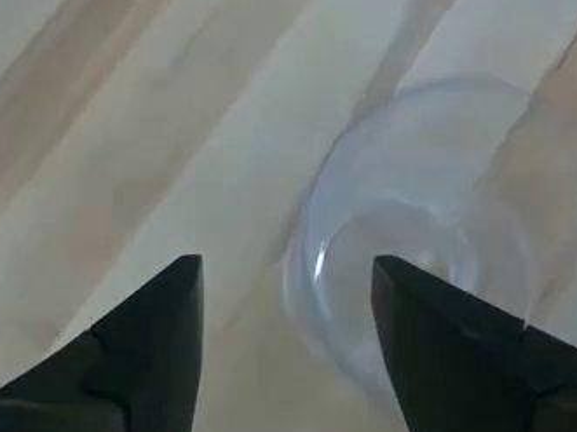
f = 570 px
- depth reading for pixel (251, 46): 8.4 inches.
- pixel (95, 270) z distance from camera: 7.6 inches.
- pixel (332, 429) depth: 7.5 inches.
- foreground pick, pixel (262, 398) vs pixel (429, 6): Pixel (262, 398).
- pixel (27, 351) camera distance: 7.3 inches.
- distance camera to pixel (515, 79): 8.6 inches.
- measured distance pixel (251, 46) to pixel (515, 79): 4.0 inches.
